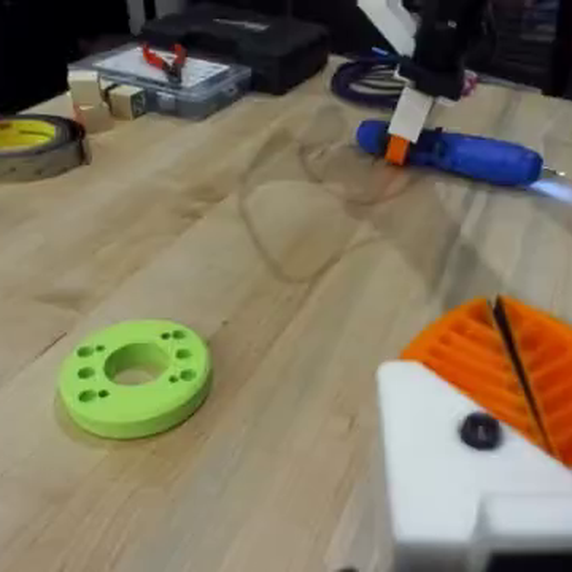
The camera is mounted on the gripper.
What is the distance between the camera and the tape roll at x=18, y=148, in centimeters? The camera is 58.1 centimeters from the tape roll at x=18, y=148.
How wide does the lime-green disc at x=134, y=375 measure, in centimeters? roughly 8.7 centimeters
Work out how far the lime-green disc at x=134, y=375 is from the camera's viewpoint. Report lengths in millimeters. 372 millimeters from the camera.
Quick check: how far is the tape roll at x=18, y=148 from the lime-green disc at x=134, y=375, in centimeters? My estimate is 34.8 centimeters.
